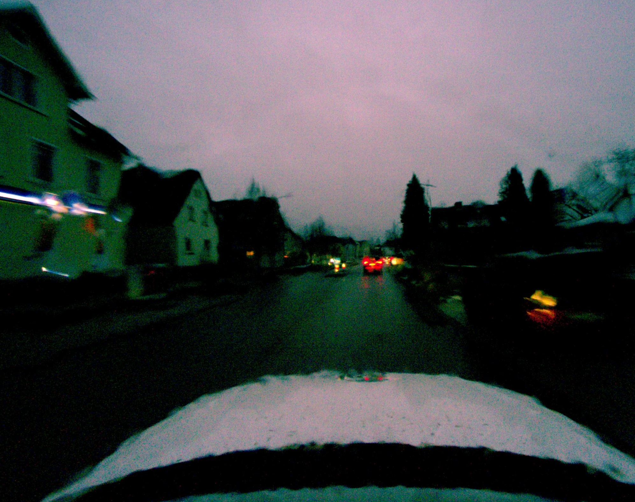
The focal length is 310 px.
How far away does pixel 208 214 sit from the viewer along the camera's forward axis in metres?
32.5

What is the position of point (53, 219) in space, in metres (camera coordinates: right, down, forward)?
(-12.96, -1.53, 17.38)

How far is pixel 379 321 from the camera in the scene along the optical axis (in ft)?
23.4

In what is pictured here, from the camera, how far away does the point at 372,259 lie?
2723 cm

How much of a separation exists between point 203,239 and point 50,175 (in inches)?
586

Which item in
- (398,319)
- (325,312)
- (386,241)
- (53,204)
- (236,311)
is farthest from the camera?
(386,241)

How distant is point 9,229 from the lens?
49.8 ft

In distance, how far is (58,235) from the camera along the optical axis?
17.5 metres

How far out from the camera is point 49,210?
1692 centimetres

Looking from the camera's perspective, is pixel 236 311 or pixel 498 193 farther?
pixel 498 193

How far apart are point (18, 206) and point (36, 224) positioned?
3.37ft

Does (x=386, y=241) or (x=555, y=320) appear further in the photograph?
(x=386, y=241)

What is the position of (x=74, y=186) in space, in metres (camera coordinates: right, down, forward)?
(-12.71, -3.40, 18.39)

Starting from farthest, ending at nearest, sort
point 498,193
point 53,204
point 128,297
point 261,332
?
point 498,193 > point 53,204 > point 128,297 > point 261,332

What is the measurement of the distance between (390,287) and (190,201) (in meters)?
21.4

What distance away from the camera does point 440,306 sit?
841 centimetres

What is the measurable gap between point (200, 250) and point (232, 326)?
24669 millimetres

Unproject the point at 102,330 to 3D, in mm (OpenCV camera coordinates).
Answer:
(-5270, 1959, 8465)

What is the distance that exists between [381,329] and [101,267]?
19486mm

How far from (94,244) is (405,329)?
20.4 metres

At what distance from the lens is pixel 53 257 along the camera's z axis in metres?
14.2

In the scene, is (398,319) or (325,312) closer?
(398,319)

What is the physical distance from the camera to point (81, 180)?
18.9 metres
